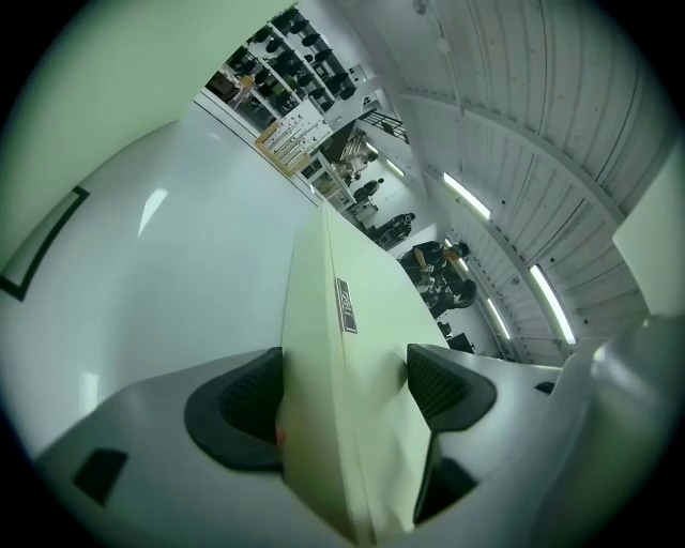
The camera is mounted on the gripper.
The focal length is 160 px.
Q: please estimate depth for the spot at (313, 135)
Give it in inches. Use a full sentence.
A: The z-distance from the camera to the spot at (313, 135) is 10.8 inches.
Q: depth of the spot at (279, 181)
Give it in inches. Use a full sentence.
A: Measured from the camera, the spot at (279, 181) is 10.3 inches away.
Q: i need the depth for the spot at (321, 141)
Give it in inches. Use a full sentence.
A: From where the picture was taken, the spot at (321, 141) is about 11.4 inches away.
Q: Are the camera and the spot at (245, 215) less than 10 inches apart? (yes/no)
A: yes
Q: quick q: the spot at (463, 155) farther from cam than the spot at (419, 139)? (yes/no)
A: no
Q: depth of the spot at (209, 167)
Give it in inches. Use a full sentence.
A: As far as I can tell, the spot at (209, 167) is 4.8 inches from the camera.
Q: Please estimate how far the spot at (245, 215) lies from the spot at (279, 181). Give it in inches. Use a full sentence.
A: The estimated distance from the spot at (279, 181) to the spot at (245, 215) is 6.3 inches.
